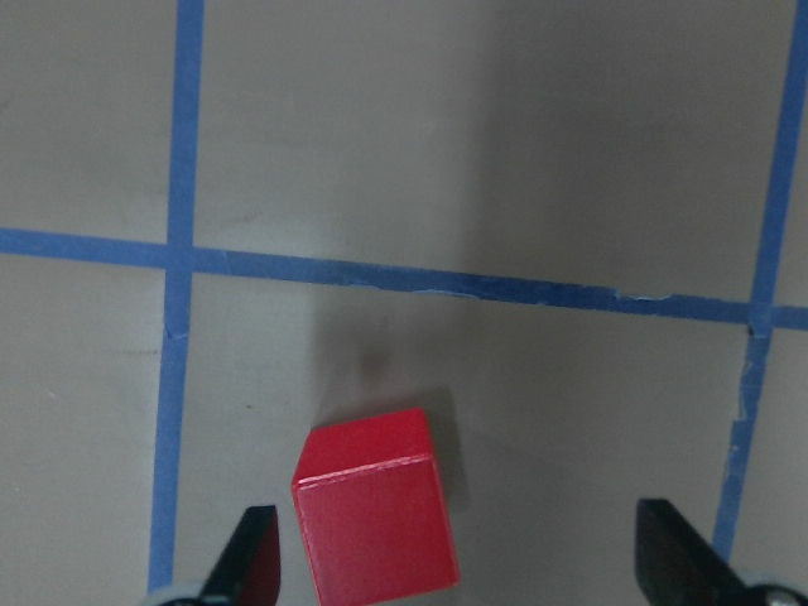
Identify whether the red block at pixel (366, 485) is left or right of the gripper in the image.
Left.
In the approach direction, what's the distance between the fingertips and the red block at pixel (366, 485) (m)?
Approximately 0.034 m.
